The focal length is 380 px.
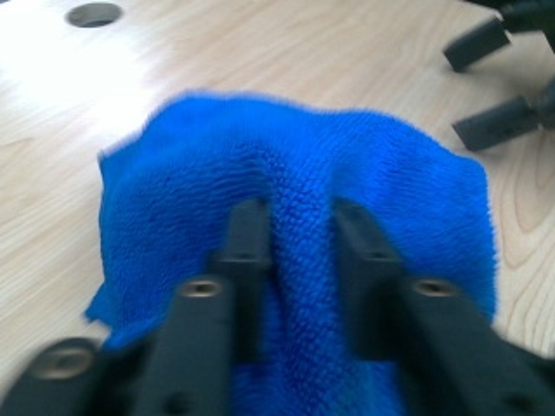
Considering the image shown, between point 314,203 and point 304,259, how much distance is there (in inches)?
0.61

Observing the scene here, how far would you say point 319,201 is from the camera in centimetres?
9.9

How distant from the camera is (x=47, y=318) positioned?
16.3cm

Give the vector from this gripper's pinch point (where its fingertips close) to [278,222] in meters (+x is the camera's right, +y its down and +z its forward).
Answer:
(-0.003, -0.004, -0.016)

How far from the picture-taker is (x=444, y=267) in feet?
0.340

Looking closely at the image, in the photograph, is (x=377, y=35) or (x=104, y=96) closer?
(x=104, y=96)

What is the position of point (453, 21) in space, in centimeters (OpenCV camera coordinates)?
(16.7, -17.8, 36.6)

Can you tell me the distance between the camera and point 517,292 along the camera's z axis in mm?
191

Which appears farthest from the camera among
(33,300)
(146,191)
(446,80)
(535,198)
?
(446,80)

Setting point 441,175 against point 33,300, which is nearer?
point 441,175

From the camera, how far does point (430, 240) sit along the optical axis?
10.7 cm

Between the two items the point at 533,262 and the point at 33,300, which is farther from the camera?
the point at 533,262

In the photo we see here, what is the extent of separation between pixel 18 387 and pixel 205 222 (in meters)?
0.070

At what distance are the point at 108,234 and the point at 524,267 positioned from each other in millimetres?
201

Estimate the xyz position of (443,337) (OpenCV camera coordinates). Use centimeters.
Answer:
(2.5, 2.0, 5.8)

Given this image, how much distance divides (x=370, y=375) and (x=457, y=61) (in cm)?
29.4

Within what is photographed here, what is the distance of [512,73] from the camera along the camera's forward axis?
0.314 metres

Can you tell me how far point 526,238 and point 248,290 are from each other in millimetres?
197

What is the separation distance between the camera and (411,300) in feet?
0.222

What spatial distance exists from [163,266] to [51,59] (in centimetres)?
25.7

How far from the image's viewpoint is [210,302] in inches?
2.61

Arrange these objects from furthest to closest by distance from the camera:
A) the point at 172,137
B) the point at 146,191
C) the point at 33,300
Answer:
the point at 33,300 → the point at 172,137 → the point at 146,191

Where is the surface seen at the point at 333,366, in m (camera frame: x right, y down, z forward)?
(0.012, 0.036, 0.085)

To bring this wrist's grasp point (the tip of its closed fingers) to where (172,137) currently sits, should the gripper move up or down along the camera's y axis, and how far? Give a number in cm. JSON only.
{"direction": "up", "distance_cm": 3.4}

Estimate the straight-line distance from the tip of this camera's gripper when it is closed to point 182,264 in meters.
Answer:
0.036

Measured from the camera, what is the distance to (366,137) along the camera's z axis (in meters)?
0.134

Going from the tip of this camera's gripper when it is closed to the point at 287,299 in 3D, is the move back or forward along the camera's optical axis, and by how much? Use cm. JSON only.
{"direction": "back", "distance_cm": 2.4}
